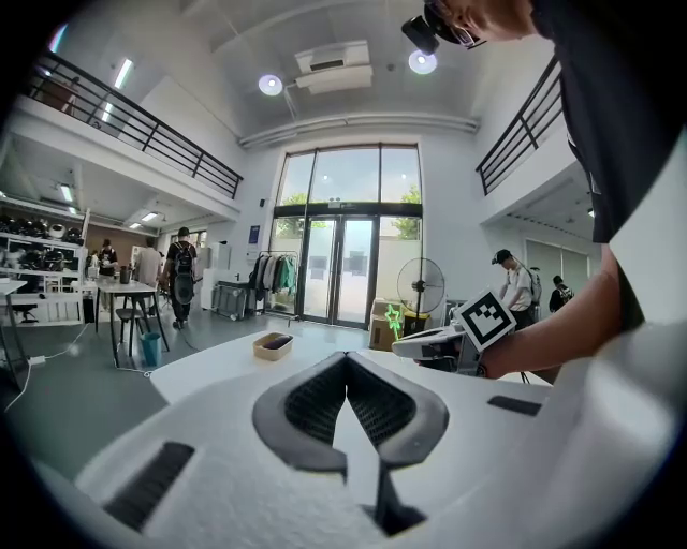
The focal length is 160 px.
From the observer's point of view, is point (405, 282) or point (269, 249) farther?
point (269, 249)

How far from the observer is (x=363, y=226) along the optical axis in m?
3.627

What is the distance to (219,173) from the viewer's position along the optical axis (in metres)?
3.360

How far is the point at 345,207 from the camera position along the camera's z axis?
11.916 feet

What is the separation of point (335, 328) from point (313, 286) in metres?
1.094

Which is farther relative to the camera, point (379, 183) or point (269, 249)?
point (269, 249)

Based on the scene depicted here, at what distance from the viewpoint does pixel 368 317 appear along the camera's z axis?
11.453 feet

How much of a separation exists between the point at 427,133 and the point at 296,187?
12.428ft

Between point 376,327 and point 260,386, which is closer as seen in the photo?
point 260,386

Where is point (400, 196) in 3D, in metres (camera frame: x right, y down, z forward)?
(1.328, -1.782, 3.457)

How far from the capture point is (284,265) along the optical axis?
320.8 centimetres

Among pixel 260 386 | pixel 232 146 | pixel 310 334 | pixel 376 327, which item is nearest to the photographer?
pixel 260 386

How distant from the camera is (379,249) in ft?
11.642

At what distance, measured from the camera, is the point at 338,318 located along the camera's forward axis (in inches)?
143.28

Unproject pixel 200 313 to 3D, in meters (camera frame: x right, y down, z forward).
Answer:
(-3.484, 0.991, 3.110)

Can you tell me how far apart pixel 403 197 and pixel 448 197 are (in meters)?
1.015

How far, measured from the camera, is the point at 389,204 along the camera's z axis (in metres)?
3.447

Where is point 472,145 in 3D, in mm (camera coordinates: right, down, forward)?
(3320, -3300, 2841)

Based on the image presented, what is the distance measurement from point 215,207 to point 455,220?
5.630m

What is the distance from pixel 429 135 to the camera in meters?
3.121

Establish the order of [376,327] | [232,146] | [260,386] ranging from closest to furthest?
[260,386]
[376,327]
[232,146]

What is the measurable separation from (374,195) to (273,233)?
9.044 feet

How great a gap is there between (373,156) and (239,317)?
507.3 cm
